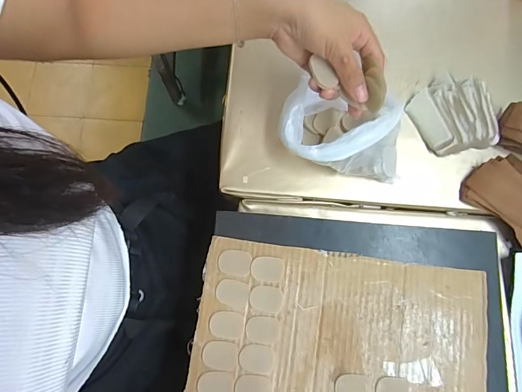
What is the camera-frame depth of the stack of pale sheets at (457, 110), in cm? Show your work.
Edges: (405, 112), (495, 112)
Physical size across the view ≈ 10.6 cm
Size in the image = 495 − 405 = 90 px
Focal length ≈ 370 px
Distance from the camera = focal length × physical size ÷ size in the image = 370 × 10.6 ÷ 90 = 43.6 cm
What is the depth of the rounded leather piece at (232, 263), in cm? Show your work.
Edges: (217, 261), (251, 261)
Physical size across the view ≈ 3.5 cm
Size in the image = 251 − 217 = 34 px
Distance from the camera = focal length × physical size ÷ size in the image = 370 × 3.5 ÷ 34 = 38.1 cm
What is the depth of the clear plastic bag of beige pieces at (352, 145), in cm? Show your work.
Edges: (281, 113), (396, 143)
Physical size across the view ≈ 13.1 cm
Size in the image = √((396 − 281)² + (143 − 113)²) = 119 px
Distance from the camera = focal length × physical size ÷ size in the image = 370 × 13.1 ÷ 119 = 40.7 cm
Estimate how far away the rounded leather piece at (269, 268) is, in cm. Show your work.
Edges: (250, 269), (284, 269)
Physical size across the view ≈ 3.5 cm
Size in the image = 284 − 250 = 34 px
Distance from the camera = focal length × physical size ÷ size in the image = 370 × 3.5 ÷ 34 = 38.1 cm
